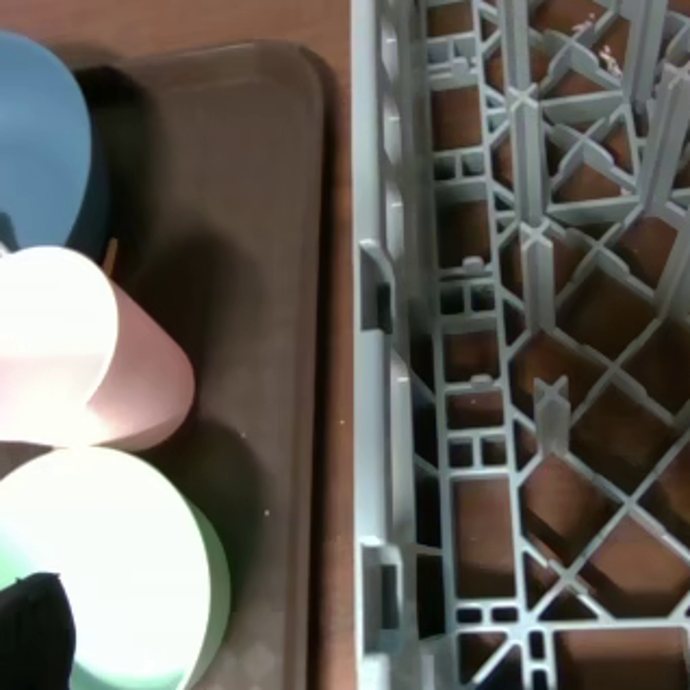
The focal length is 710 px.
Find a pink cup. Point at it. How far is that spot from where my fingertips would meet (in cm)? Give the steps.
Where the fingertips would meet: at (402, 632), depth ≈ 9.5 cm
Pink cup: at (66, 374), depth ≈ 29.7 cm
Forward = object depth - fingertip depth = 29.7 - 9.5 = 20.2 cm
Right of the fingertips ≈ -14.2 cm
Down from the fingertips ≈ -3.5 cm
Distance = √(forward² + right² + down²) = √(20.2² + (-14.2)² + (-3.5)²) = 24.9 cm
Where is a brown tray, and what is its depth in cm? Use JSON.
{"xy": [205, 116], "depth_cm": 38.3}
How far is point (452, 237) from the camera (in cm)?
32.7
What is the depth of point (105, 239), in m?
0.361
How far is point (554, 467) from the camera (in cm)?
29.2
